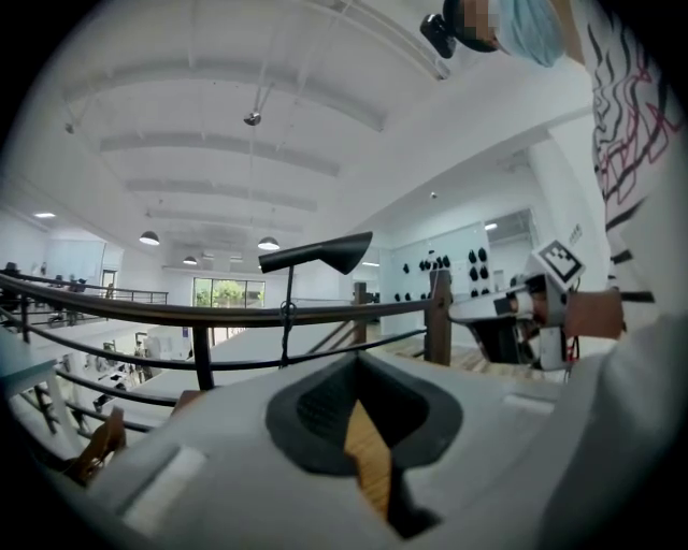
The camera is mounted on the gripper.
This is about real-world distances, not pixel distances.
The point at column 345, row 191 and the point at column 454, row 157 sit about 240cm from each other.
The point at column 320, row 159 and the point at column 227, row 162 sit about 214cm from each other.
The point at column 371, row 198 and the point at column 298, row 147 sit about 200cm from each other.
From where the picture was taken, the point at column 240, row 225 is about 472cm away.
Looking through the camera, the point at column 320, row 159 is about 320cm away.
